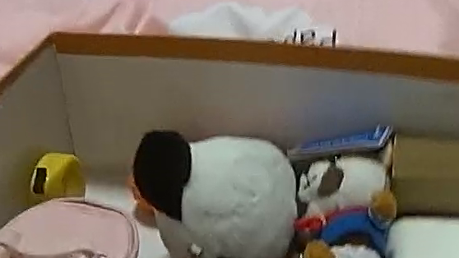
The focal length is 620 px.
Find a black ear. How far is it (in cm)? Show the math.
Position in the image: (161, 162)
Edges: (153, 207), (168, 132)
Apparent size = √((168 - 153)² + (207 - 132)²) = 76 px
Physical size ≈ 4.1 cm
Distance from the camera = focal length · physical size / apparent size = 620 · 4.1 / 76 = 33.4 cm
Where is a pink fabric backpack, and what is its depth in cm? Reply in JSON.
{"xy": [70, 240], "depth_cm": 29.9}
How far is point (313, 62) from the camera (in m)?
0.38
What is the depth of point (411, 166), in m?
0.37
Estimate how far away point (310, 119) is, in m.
0.40
